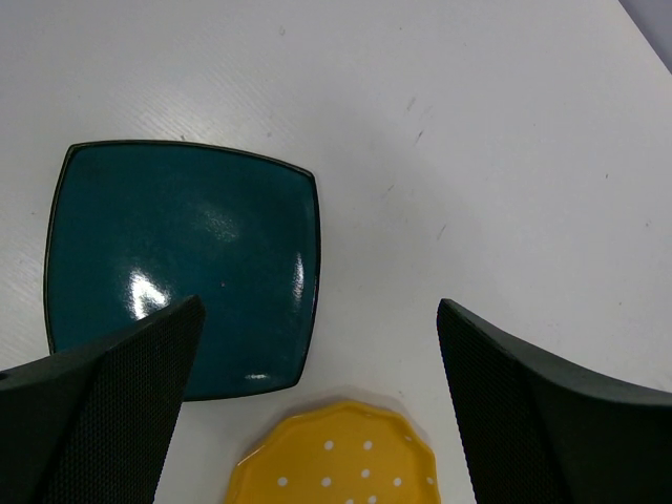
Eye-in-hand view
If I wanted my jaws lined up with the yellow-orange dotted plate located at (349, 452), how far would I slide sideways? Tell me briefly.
Looks like 18 millimetres to the right.
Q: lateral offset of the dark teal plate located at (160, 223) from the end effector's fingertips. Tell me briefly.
It comes to 121 millimetres to the left.
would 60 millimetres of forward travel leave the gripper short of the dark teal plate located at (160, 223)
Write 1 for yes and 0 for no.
1
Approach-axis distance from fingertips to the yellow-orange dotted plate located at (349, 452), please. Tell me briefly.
12 millimetres ahead.
